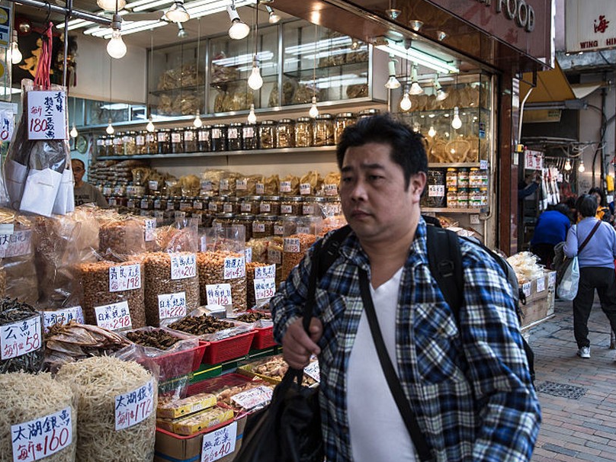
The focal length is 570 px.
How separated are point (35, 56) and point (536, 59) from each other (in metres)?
5.36

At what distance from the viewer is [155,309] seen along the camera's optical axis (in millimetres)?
3555

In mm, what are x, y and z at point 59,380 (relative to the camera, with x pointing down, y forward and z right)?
(595, 2372, -990)

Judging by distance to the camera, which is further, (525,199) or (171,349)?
(525,199)

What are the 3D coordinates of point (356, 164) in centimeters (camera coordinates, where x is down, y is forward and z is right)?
(-19, 166, 14)

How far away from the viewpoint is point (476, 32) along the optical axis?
530 cm

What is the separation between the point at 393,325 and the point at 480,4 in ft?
14.8

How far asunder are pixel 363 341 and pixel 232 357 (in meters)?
1.86

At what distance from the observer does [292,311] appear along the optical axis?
191 cm

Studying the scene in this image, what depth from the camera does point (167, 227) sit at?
4.40 meters

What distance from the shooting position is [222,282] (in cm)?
392

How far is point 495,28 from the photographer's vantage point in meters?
5.48

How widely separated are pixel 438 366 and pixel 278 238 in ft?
13.1

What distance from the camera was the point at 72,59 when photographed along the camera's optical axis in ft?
20.7

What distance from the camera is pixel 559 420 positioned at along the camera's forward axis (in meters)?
4.77

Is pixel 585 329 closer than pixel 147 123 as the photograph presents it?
Yes

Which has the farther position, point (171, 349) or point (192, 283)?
point (192, 283)

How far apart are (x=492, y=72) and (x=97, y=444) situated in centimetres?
652

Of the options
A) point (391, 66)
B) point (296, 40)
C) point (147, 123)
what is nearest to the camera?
point (391, 66)

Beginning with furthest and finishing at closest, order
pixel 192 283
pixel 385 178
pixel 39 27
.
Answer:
1. pixel 39 27
2. pixel 192 283
3. pixel 385 178

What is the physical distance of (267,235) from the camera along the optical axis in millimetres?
7759

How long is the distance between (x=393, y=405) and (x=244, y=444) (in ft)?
1.60

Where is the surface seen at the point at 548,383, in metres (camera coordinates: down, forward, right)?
(1.52, 5.68, 2.39)
